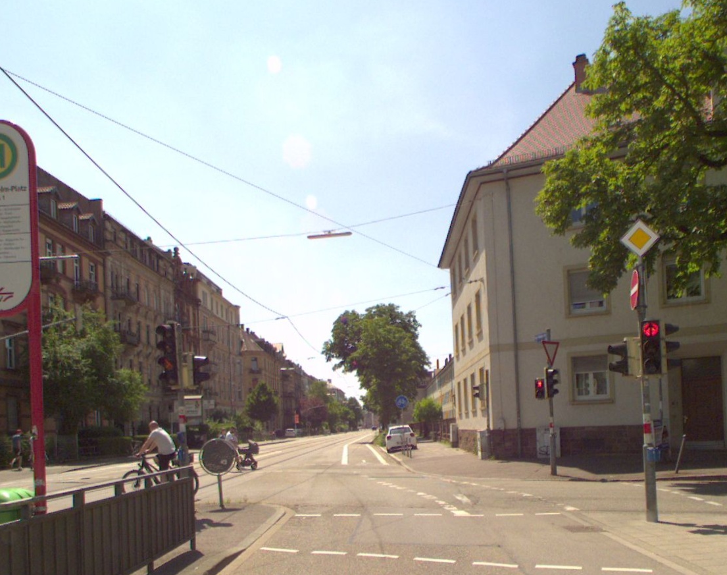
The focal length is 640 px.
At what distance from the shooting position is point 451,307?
35.7m

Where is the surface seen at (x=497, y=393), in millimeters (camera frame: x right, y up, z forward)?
(4877, -3811, 22914)

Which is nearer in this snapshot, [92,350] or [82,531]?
[82,531]

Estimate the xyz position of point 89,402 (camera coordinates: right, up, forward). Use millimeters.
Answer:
(-15301, -6349, 35124)

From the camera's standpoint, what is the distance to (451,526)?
9236 millimetres

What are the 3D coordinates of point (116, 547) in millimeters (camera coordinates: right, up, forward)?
(-2161, -2209, 5245)

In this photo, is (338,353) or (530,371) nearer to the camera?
(530,371)

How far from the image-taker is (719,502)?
10.6 meters

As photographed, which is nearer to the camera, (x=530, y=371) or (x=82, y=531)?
(x=82, y=531)

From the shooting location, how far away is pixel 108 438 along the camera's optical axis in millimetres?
38881

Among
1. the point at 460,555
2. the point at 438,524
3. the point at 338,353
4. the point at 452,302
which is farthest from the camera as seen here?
the point at 338,353

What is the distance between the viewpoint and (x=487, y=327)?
23736 mm

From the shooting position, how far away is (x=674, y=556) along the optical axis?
22.1ft

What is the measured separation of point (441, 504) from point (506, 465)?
9178 mm

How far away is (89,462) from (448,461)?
21.6 meters

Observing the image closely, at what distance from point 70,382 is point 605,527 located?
32.5 metres

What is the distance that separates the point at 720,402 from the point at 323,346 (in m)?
44.3

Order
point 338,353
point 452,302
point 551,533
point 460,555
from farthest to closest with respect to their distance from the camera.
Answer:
point 338,353, point 452,302, point 551,533, point 460,555

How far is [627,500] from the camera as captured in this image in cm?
1139

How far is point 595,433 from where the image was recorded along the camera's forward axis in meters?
21.3

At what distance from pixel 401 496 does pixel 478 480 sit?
479 centimetres

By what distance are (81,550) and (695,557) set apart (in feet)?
20.6

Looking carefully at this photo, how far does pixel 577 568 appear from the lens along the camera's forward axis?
6317 mm
